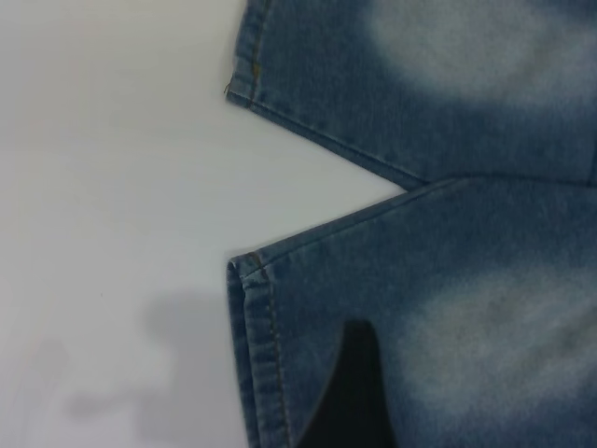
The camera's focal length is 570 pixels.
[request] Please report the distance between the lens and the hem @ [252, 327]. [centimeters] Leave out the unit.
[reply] 31.7
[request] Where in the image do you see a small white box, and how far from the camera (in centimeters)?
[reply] Not found.
